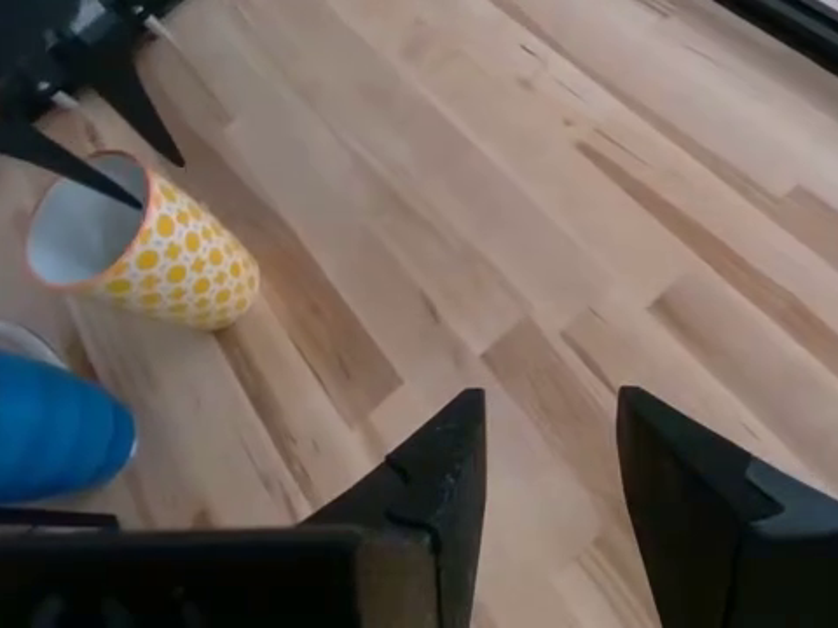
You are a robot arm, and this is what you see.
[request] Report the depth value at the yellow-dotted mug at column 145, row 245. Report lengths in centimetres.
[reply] 30 centimetres
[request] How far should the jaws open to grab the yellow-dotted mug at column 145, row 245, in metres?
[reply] 0.08 metres
